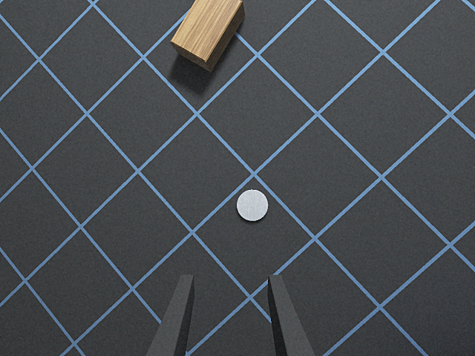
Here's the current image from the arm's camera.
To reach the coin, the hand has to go right.
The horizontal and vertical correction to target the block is one centimetre to the left and thirteen centimetres up.
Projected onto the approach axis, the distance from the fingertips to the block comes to eight centimetres.
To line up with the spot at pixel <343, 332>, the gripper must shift right.
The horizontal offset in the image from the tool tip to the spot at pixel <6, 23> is seventeen centimetres to the left.
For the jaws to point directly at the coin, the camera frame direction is up.
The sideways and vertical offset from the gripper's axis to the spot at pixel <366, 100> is nine centimetres to the right and nine centimetres up.
